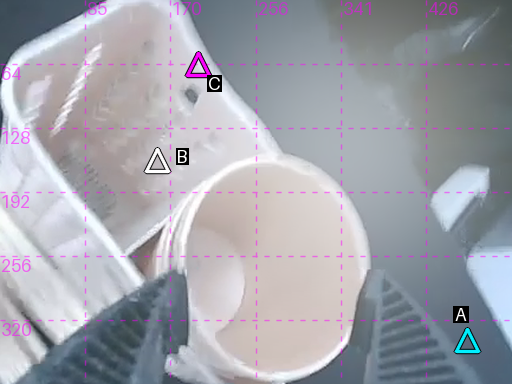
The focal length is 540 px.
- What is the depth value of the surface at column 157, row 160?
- 0.316m
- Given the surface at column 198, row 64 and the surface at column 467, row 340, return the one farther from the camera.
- the surface at column 467, row 340
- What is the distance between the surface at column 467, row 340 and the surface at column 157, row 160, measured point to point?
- 0.314m
